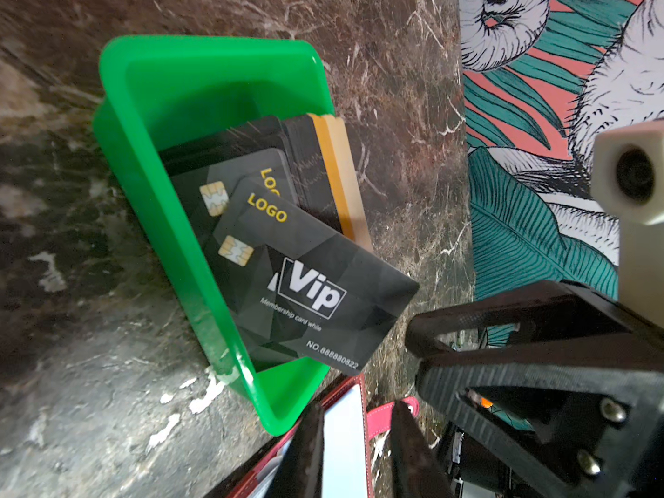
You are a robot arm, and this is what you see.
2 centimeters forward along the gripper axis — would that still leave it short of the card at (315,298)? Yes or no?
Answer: yes
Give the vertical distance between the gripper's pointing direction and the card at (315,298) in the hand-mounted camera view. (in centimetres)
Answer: up: 0.7 centimeters
